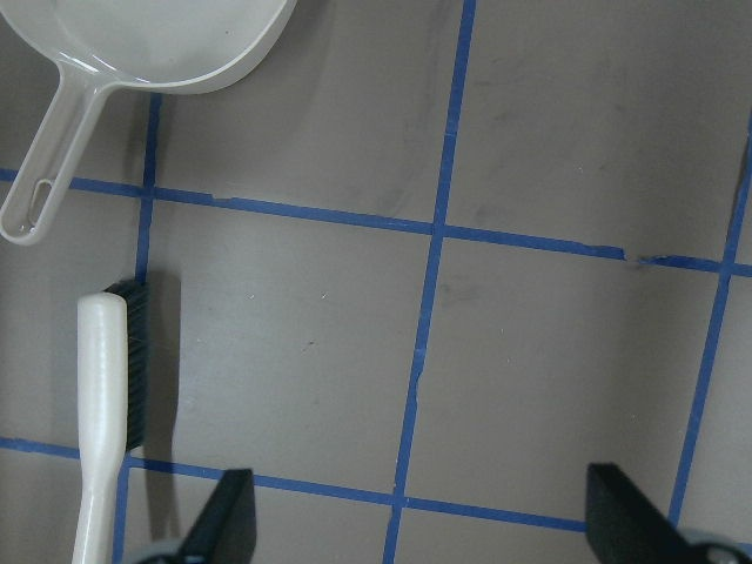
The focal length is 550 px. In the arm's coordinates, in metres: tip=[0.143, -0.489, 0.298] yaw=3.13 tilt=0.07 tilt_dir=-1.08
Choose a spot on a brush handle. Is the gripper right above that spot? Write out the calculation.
Brush handle: at (102, 311)
Spot straight below the gripper: (407, 335)
Error right in the image ≈ -0.230 m
Error up in the image ≈ 0.029 m
Image right, in the arm's axes = (cos(yaw), sin(yaw)) = (cos(3.13), sin(3.13)) = (-1.000, 0.012)
Image up, in the arm's axes = (-sin(yaw), cos(yaw)) = (-0.012, -1.000)
Move = error right · image right + error up · image up = -0.230 · (-1.000, 0.012) + 0.029 · (-0.012, -1.000) = (0.230, -0.032) m
New position = tip + move = (0.143, -0.489) + (0.230, -0.032) = (0.373, -0.521) m
Length of the move = √(0.230² + (-0.032)²) = 0.232 m
Lined up (within 0.02 m)? 0.232 ≥ 0.02, so no
